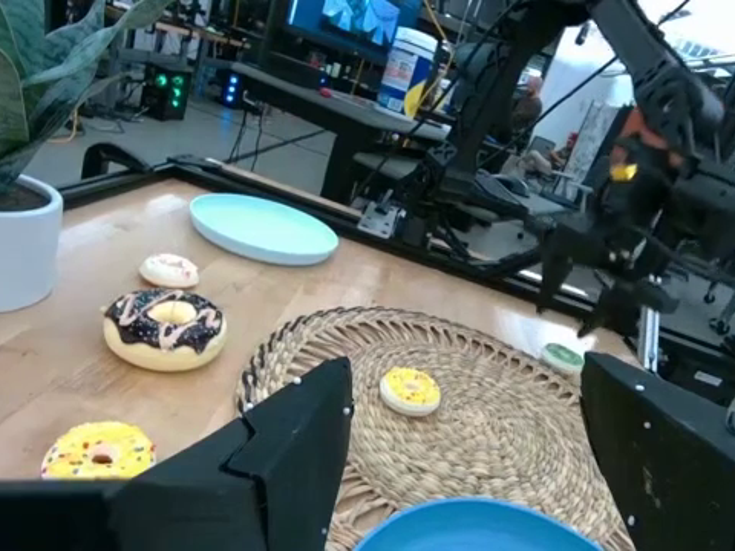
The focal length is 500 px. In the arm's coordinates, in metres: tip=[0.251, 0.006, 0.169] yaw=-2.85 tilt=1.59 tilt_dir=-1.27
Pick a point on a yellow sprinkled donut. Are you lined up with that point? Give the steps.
Yellow sprinkled donut: at (104, 450)
Going straight down, the gripper lands: below the image
Offset right in the image: about -0.125 m
Offset up in the image: about 0.115 m
Image right, in the arm's axes = (cos(yaw), sin(yaw)) = (cos(-2.85), sin(-2.85)) = (-0.958, -0.287)
Image up, in the arm's axes = (-sin(yaw), cos(yaw)) = (0.287, -0.958)
Move = offset right * image right + offset up * image up = -0.125 * (-0.958, -0.287) + 0.115 * (0.287, -0.958) = (0.153, -0.074) m
Target = tip + move = (0.251, 0.006) + (0.153, -0.074) = (0.404, -0.068) m
Length of the move = sqrt(0.153^2 + (-0.074)^2) = 0.170 m
Lined up (within 0.02 m)? 0.170 >= 0.02, so no
